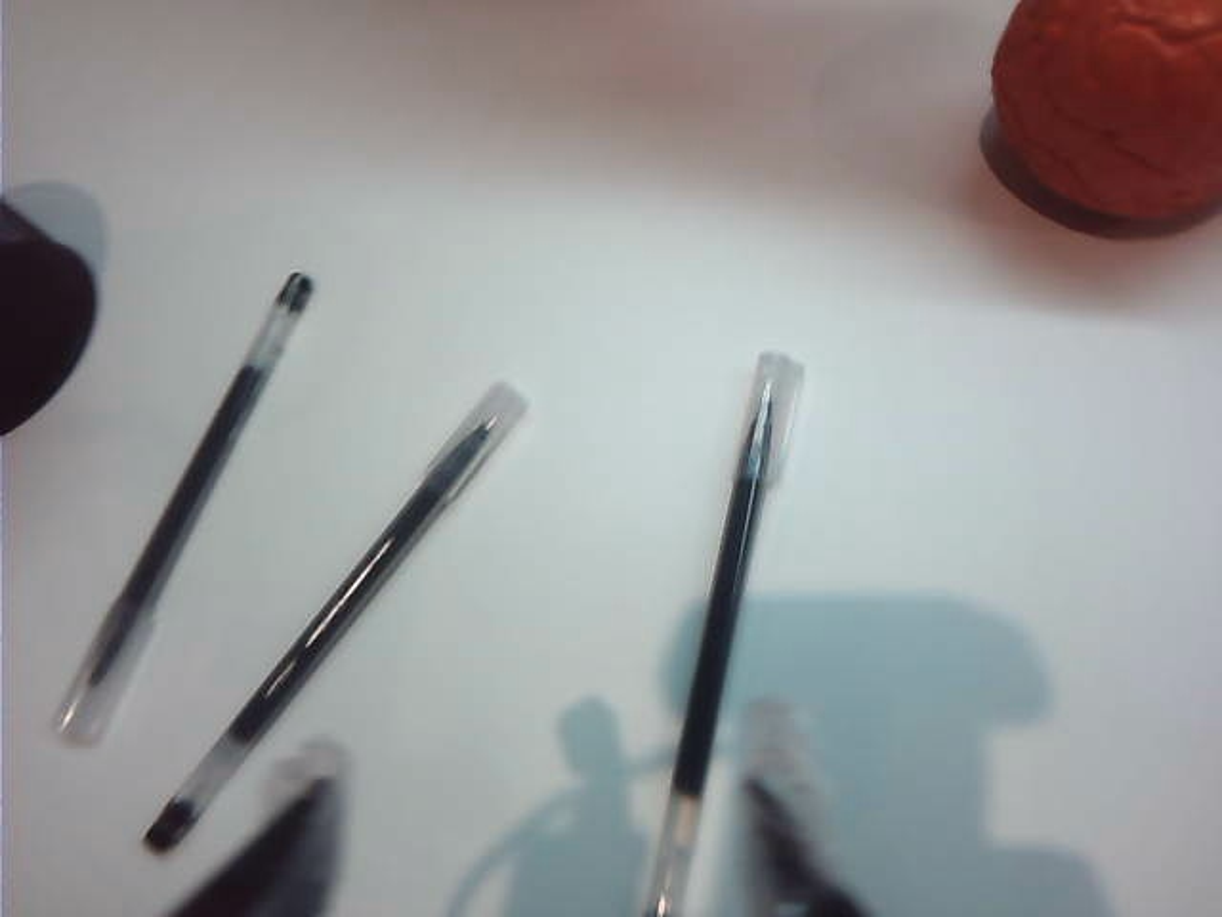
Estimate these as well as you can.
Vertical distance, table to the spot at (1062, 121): 40mm
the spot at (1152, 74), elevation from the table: 56mm
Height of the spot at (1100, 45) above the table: 58mm
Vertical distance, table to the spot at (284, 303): 0mm
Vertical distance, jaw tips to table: 118mm
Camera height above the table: 217mm
